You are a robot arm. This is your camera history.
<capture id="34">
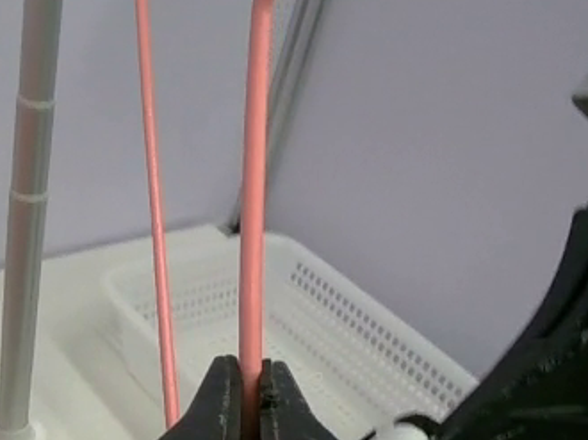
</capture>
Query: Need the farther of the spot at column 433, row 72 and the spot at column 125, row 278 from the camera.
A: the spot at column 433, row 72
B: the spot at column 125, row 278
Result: A
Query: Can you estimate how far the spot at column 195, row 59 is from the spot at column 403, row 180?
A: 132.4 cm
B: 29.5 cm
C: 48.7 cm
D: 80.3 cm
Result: B
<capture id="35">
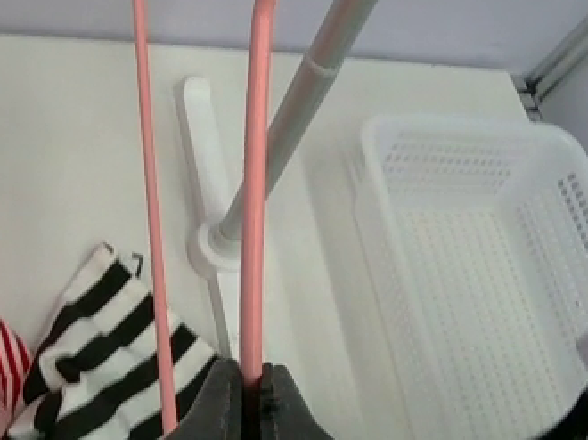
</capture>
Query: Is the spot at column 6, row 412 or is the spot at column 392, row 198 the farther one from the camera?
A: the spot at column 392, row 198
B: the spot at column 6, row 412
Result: A
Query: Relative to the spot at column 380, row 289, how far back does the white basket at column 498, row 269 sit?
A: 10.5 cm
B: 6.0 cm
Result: A
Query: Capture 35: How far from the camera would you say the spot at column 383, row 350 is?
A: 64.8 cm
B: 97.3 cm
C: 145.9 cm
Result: A
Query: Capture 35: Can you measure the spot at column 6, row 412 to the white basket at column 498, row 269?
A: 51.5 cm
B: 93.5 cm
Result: A
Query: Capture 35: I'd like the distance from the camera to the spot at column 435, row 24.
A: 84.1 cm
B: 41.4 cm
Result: A
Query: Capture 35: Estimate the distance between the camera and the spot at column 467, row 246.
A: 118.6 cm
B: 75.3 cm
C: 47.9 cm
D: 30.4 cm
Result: B
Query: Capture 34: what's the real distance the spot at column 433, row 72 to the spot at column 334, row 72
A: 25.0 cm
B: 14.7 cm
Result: B
